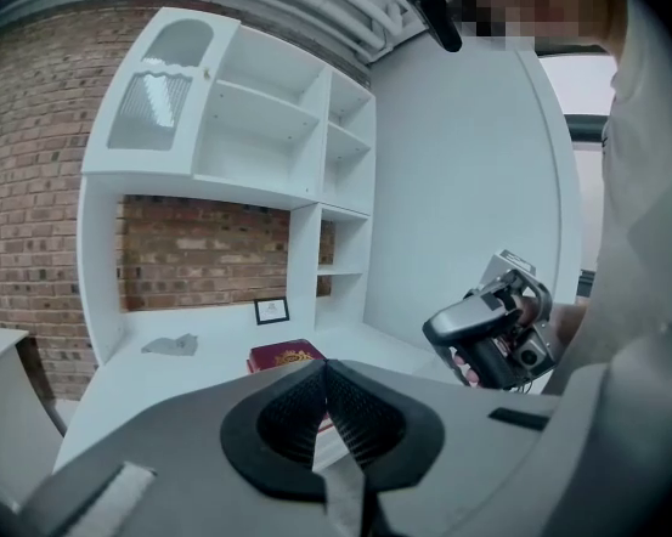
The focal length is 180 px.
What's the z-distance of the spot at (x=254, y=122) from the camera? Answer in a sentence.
From the lens, the spot at (x=254, y=122) is about 0.561 m away.
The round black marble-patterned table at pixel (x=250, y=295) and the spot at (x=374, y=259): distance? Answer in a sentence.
This image doesn't seem to have a round black marble-patterned table in it.
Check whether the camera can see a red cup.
no
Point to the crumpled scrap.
(x=171, y=345)
